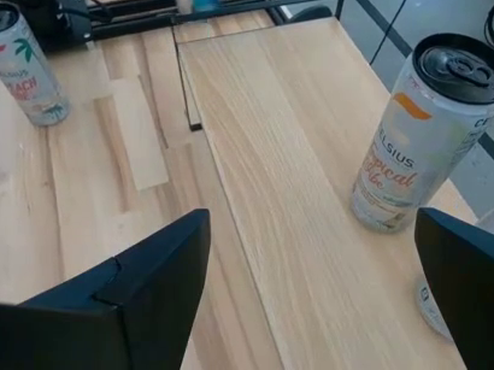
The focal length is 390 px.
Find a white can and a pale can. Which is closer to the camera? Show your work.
White can: at (454, 81), depth ≈ 20.5 cm
Pale can: at (1, 36), depth ≈ 42.1 cm
Depths: 20.5 < 42.1
Answer: white can
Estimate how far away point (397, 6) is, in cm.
222.4
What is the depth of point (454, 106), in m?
0.198
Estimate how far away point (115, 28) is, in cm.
64.5
